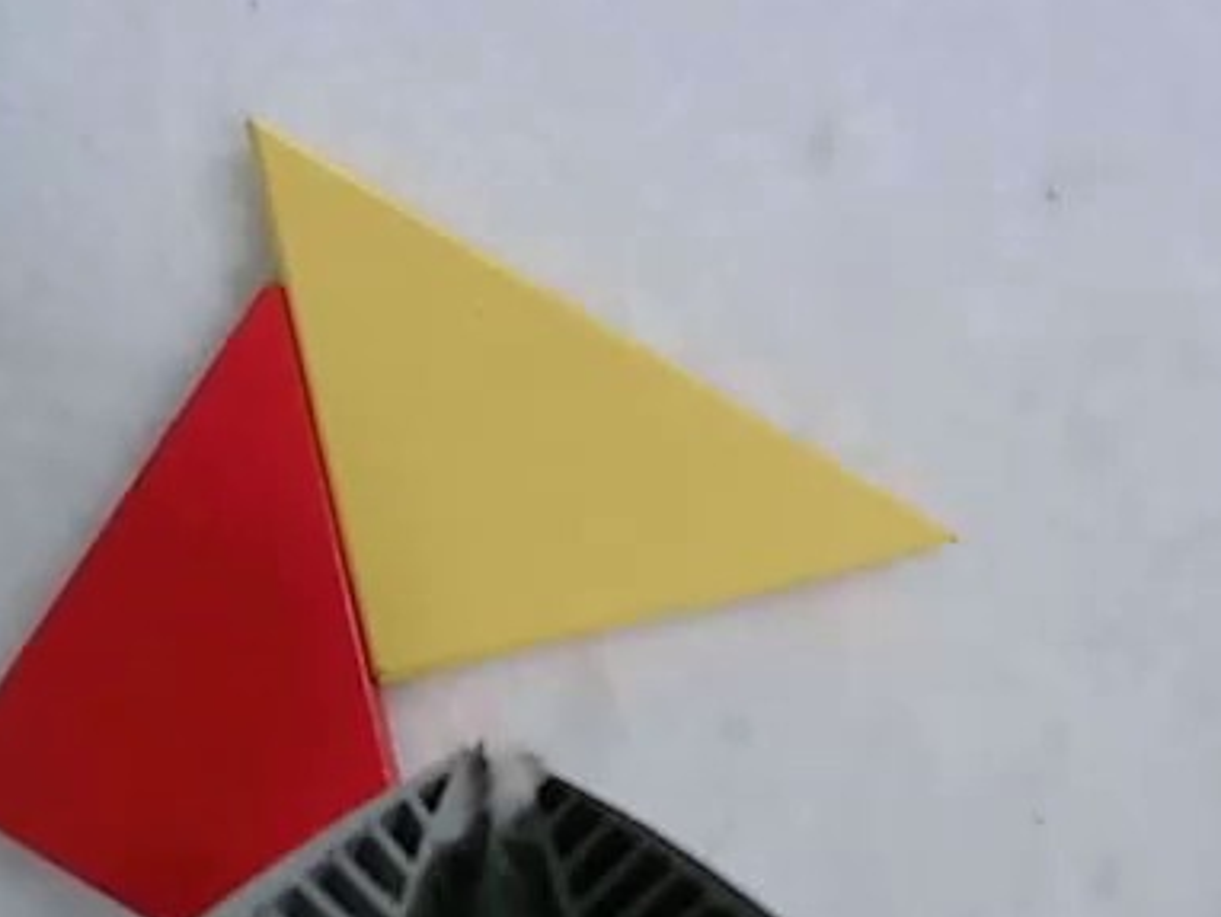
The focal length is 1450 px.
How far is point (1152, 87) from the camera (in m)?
0.16
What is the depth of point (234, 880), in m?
0.16
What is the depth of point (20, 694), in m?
0.16
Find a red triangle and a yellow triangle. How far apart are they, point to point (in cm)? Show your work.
Red triangle: pixel (186, 675), depth ≈ 15.9 cm
Yellow triangle: pixel (557, 461), depth ≈ 15.7 cm
Offset in the image plane ≈ 4.7 cm
Depth offset = 15.9 - 15.7 = 0.2 cm
Distance = √(offset in the image plane² + depth offset²) = √(4.7² + 0.2²) = 4.7 cm
